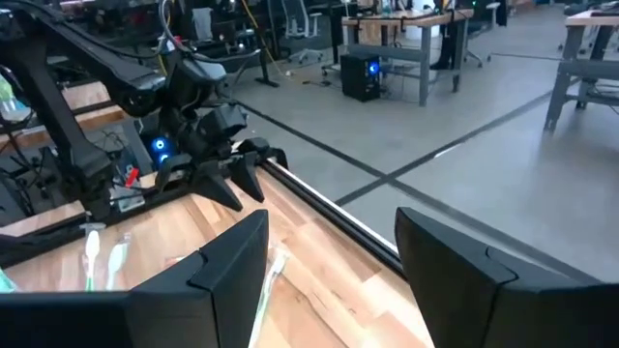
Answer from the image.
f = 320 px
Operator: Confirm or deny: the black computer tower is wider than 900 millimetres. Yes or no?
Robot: no
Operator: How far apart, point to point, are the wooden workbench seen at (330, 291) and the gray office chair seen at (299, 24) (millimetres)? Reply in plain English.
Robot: Around 5259 millimetres.
